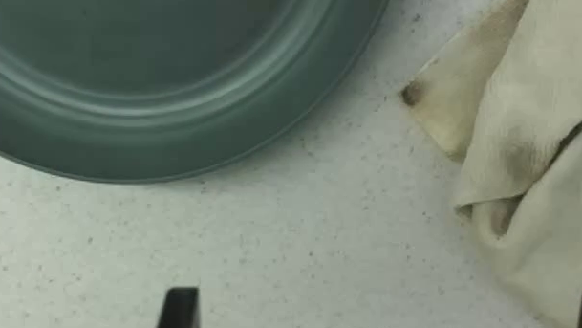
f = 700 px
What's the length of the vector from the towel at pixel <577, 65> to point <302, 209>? 15.0 centimeters
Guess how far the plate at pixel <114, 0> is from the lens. 32.9 centimeters
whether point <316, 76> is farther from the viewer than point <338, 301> nope
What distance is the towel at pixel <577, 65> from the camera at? 33.9 centimeters
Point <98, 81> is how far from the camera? 34.2 centimeters
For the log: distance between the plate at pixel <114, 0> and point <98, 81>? 4.0 centimeters
